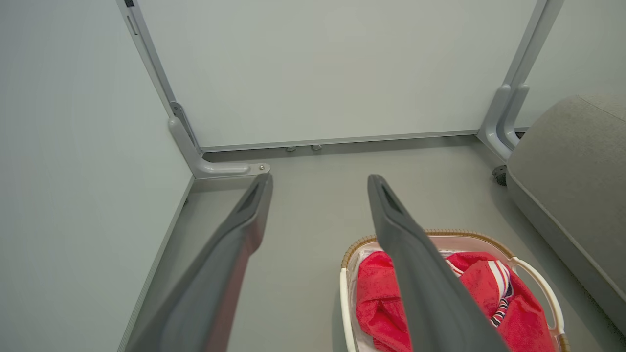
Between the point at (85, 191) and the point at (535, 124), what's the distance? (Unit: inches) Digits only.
33.9
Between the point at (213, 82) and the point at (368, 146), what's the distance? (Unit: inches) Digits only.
21.0
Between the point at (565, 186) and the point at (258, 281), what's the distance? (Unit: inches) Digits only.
25.7
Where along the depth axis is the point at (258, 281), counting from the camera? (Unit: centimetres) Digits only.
51.8
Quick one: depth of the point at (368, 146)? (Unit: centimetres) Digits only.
85.6
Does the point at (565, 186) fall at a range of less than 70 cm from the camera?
yes
